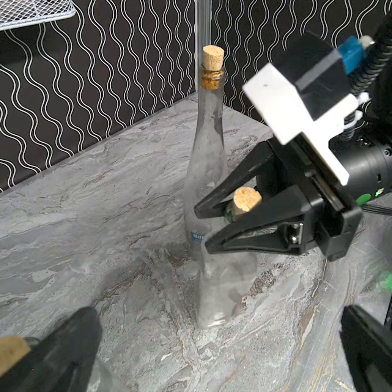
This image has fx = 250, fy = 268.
required lateral move for the small blue label seen at 196,236 ... left
the small blue label seen at 196,236 forward distance from tips along the approach axis ... 26 cm
